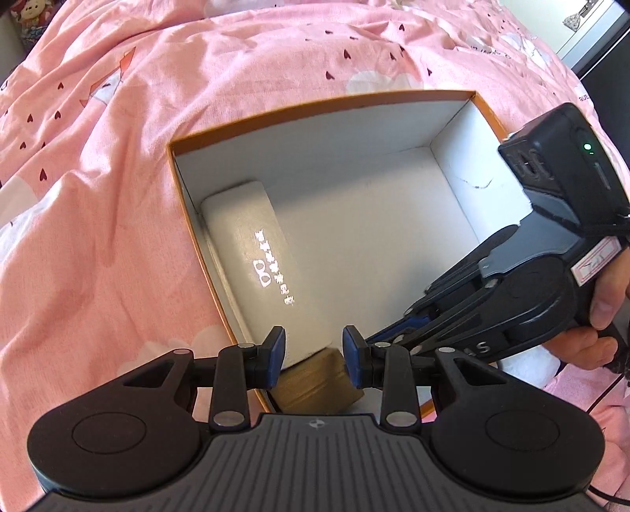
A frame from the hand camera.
Of the spot at column 364, row 29 and the spot at column 516, row 304, nearest the camera position is the spot at column 516, row 304.
From the lens, the spot at column 408, row 121 is about 10 inches away.
In terms of distance to the camera, between the spot at column 511, row 79 and the spot at column 293, row 316 the larger belongs to the spot at column 511, row 79.
From where the picture was taken, the spot at column 516, row 419 is about 2 inches away.
Straight-line distance, the spot at column 511, row 79 to the spot at column 491, row 201: 9 inches.
